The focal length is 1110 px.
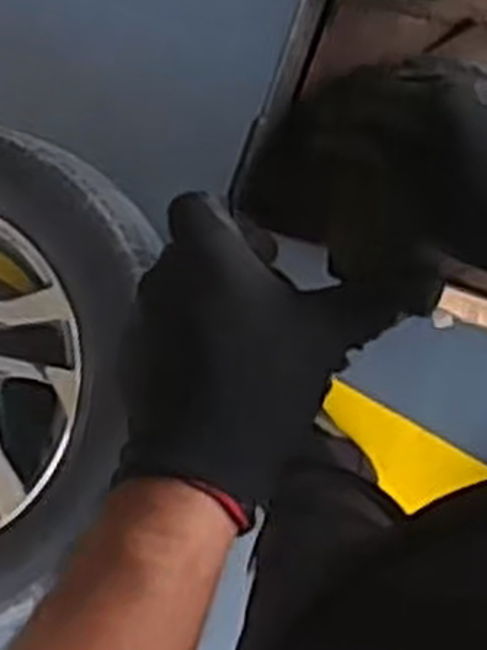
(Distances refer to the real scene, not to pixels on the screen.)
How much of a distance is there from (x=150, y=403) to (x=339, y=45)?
225 millimetres

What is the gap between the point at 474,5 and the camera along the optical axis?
21.71 inches

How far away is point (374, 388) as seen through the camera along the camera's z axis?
55.25 inches

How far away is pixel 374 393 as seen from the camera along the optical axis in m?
1.403

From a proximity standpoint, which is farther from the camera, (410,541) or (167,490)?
(410,541)

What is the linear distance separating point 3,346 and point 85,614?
3.162ft

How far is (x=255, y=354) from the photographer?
43.7 centimetres

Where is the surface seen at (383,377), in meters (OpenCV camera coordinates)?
(0.176, 0.065, 1.397)

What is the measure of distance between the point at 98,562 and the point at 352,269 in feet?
0.558

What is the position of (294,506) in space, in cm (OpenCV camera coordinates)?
(5.0, 17.1, 108.2)

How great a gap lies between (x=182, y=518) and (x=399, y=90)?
0.207 metres

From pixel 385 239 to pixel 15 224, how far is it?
91.5 cm

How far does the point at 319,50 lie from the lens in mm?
571

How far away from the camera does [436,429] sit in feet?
4.502

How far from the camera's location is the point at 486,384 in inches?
52.44

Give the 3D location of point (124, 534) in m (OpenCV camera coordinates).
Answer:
(-0.043, 0.076, 0.422)

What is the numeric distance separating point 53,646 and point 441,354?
39.51 inches

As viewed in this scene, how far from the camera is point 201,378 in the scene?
0.446 metres

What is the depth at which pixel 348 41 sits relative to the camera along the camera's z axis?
0.567 m
